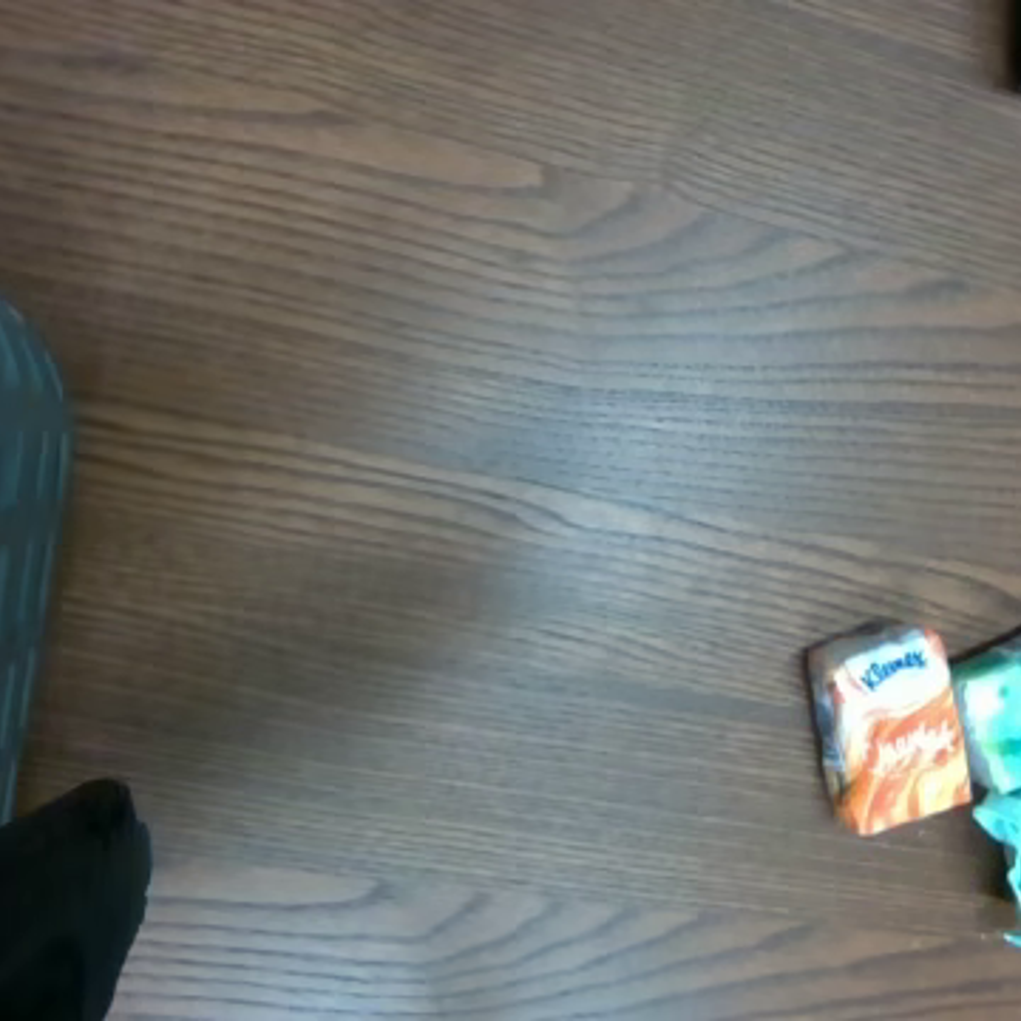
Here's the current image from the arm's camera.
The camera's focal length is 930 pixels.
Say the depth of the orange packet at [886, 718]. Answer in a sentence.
The orange packet at [886, 718] sits 36.1 cm from the camera.
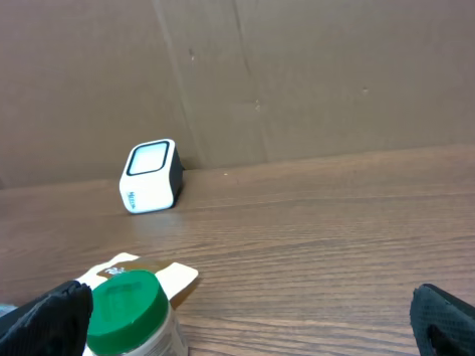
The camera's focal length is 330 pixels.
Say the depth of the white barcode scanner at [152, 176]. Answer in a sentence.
The white barcode scanner at [152, 176] sits 55.1 cm from the camera.
